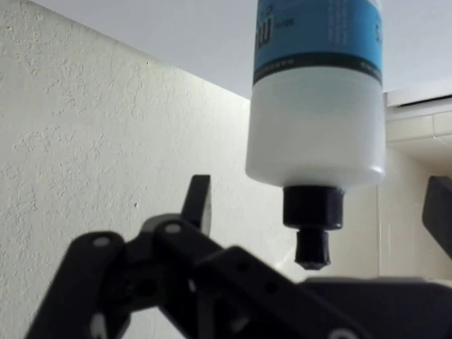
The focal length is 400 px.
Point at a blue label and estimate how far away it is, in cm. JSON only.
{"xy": [319, 7], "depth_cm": 17.3}
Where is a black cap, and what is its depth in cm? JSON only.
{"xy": [313, 209], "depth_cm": 16.8}
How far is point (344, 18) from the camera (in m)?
0.17
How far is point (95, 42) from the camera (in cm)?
54.3
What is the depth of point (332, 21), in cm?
17.1
